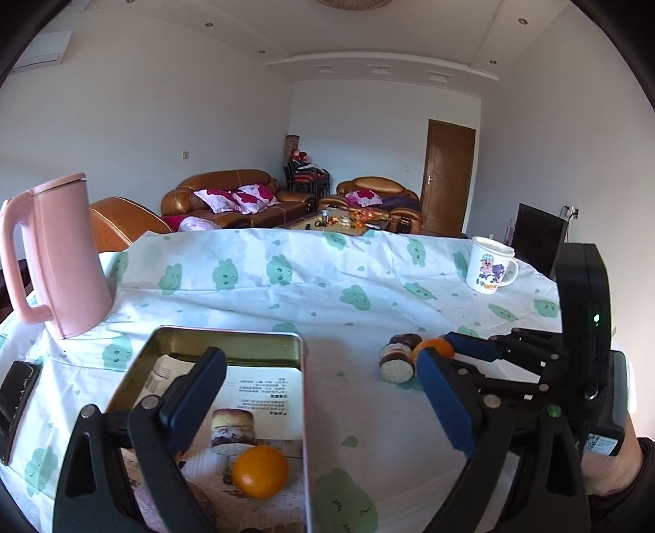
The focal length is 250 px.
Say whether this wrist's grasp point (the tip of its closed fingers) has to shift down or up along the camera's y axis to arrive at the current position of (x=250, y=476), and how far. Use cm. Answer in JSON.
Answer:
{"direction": "down", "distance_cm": 8.3}

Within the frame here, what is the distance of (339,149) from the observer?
4.099 m

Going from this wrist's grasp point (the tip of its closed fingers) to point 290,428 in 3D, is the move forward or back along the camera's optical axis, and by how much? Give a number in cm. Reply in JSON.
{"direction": "forward", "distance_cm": 4.8}

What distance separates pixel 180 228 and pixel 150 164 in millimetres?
1460

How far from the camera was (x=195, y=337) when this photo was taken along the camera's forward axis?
22.1cm

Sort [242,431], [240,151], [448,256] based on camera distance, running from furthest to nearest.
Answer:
[240,151] > [448,256] > [242,431]

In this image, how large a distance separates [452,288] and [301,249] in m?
0.303

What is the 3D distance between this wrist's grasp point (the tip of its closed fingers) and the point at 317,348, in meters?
0.150

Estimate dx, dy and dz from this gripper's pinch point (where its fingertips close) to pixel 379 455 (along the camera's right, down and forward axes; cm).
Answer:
(4.6, 10.2, 2.7)

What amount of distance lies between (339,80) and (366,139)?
52.80 inches

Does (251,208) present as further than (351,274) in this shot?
Yes

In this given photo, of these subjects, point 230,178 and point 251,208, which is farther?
point 230,178

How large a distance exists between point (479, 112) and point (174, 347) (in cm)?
506.7

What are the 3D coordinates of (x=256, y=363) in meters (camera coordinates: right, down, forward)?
(-0.066, 0.085, 0.243)

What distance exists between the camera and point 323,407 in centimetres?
20.3

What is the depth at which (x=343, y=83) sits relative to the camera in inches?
140.22

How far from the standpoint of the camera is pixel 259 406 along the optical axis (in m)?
0.196

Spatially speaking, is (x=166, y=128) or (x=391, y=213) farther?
(x=391, y=213)

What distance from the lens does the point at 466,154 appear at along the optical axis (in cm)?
341.7

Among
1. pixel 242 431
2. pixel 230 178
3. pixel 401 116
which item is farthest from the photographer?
pixel 401 116

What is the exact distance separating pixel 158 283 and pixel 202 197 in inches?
90.17

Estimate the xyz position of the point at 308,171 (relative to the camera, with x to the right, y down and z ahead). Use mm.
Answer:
(-212, -1840, 3970)

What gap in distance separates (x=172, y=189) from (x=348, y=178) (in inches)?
118.77

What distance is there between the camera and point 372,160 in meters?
3.999

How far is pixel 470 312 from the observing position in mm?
361

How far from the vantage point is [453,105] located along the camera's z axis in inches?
123.27

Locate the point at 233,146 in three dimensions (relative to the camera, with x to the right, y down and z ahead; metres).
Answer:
(-1.232, -1.893, 3.014)
